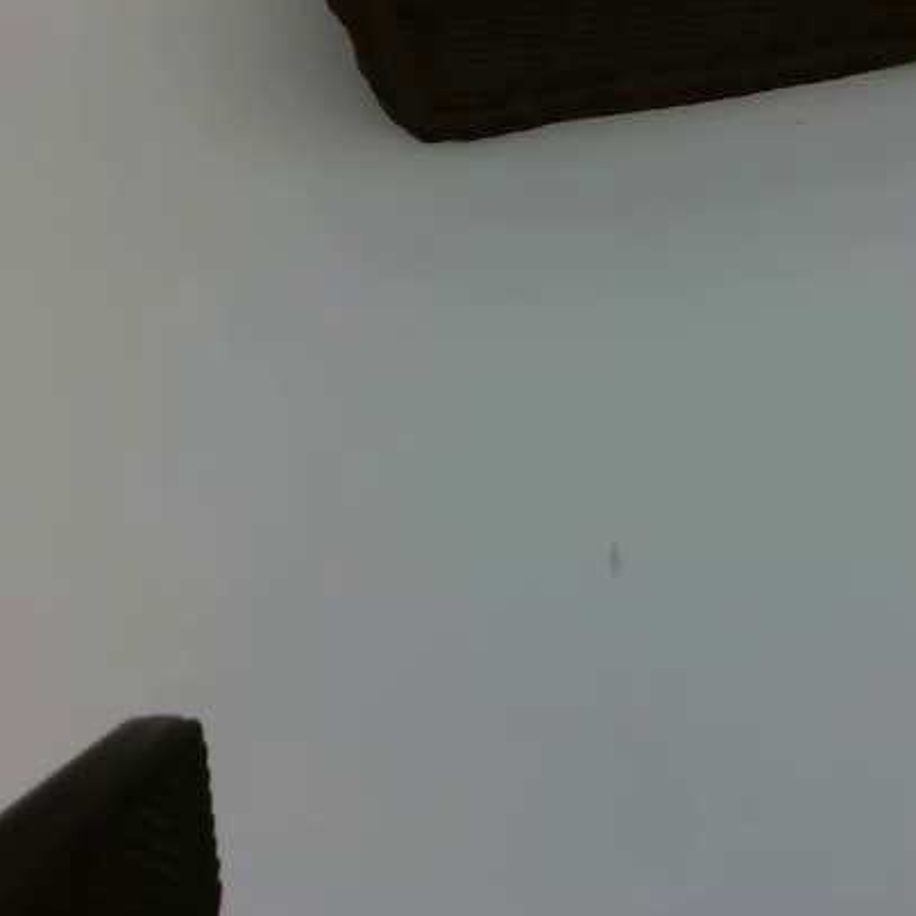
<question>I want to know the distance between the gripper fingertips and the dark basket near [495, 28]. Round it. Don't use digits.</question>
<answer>Thirty-nine centimetres</answer>
